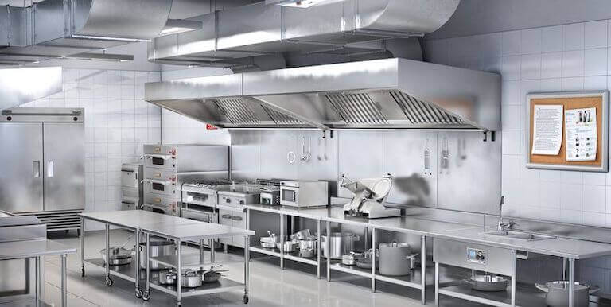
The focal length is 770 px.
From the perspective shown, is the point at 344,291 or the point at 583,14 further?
the point at 344,291

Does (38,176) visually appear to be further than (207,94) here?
Yes

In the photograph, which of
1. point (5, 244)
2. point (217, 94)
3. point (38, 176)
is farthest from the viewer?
point (38, 176)

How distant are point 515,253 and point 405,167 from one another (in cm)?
234

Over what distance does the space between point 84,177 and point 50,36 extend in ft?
20.8

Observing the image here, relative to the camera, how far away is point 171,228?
721 centimetres

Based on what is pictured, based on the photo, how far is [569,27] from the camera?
6.73 metres

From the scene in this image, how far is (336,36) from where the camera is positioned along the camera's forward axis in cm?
658

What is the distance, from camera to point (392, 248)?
24.7 feet

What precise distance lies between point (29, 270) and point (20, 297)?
23 centimetres

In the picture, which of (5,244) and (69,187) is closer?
(5,244)

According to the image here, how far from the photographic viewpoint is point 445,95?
6996 millimetres

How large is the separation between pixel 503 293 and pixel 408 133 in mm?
2237

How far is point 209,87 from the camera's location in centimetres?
947

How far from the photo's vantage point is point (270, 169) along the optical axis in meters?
10.5

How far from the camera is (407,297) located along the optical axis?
292 inches

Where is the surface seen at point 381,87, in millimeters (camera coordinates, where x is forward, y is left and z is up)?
(6836, -675, 583)

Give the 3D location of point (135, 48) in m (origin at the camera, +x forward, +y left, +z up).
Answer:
(12.27, 2.71, 1.67)

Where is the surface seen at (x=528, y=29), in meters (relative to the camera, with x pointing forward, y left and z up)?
(7.08, -2.05, 1.14)

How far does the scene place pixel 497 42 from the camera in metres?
7.39

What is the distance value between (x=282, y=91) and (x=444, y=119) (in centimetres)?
177

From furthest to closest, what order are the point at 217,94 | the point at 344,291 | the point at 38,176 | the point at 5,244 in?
the point at 38,176 > the point at 217,94 > the point at 344,291 > the point at 5,244

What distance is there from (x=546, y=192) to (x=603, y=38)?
1459 mm
